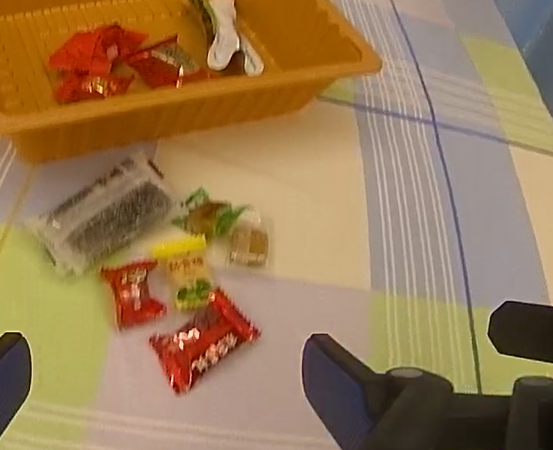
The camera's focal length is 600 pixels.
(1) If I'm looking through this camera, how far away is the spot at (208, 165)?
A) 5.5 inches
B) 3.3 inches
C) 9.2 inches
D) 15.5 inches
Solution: D
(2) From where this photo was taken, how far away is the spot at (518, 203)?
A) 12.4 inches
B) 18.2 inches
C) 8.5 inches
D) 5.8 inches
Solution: B
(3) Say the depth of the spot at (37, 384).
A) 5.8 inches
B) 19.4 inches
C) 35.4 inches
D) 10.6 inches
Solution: D
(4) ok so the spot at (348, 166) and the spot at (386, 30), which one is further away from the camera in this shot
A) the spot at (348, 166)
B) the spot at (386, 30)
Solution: B
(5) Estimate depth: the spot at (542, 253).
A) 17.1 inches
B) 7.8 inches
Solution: A
